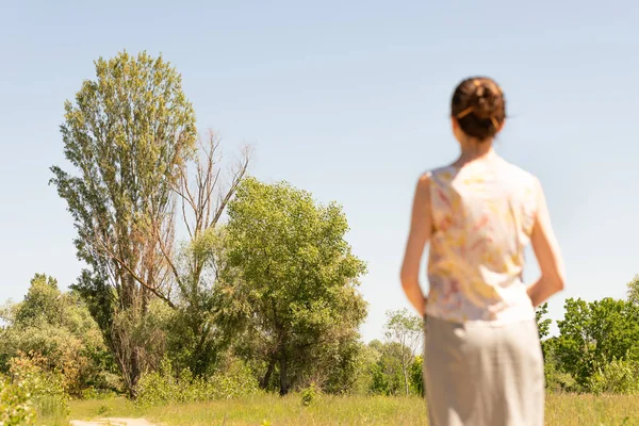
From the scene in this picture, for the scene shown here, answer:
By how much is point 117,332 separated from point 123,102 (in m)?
10.8

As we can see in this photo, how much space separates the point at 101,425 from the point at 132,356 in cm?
1579

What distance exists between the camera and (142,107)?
33.3 metres

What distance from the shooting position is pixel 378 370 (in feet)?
237

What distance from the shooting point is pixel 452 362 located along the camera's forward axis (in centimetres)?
302

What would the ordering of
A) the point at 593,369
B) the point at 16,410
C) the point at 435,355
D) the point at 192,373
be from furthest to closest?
the point at 593,369, the point at 192,373, the point at 16,410, the point at 435,355

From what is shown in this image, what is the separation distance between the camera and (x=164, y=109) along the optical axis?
33438 mm

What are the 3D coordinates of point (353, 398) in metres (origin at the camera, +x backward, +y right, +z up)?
(-17.16, 0.82, -4.52)

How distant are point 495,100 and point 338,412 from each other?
1079 centimetres

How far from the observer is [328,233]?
30.5m

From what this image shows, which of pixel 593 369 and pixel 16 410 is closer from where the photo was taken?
pixel 16 410

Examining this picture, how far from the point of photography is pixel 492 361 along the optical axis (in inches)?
119

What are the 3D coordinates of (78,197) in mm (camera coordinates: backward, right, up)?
(-33625, -11503, 736)

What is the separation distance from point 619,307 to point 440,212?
2076 inches

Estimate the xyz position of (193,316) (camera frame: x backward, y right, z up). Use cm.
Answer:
(-3019, -540, -445)

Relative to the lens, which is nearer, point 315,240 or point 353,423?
point 353,423

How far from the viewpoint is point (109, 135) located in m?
33.1

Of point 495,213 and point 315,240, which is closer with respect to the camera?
point 495,213

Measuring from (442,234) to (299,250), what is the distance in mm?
26096

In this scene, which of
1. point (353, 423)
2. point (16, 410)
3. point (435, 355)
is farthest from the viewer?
point (353, 423)

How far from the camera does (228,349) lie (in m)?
30.2

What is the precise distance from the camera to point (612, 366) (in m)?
19.2

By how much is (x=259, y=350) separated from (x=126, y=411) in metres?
6.55
